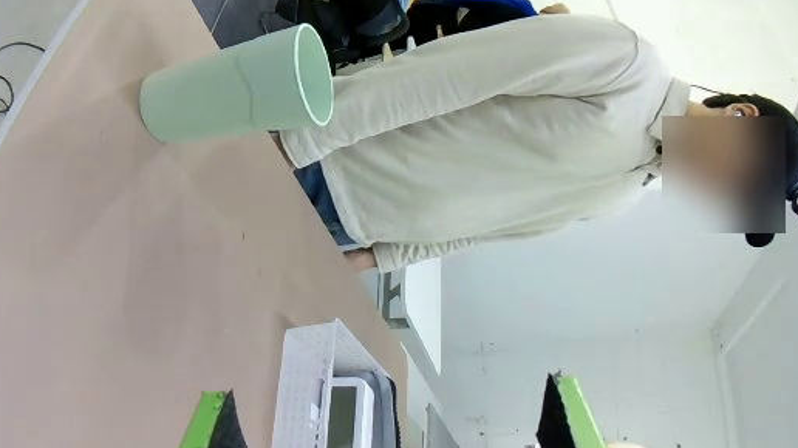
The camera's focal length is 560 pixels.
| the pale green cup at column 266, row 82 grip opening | 7 cm |
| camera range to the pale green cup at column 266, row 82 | 42 cm |
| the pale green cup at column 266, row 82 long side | 17 cm |
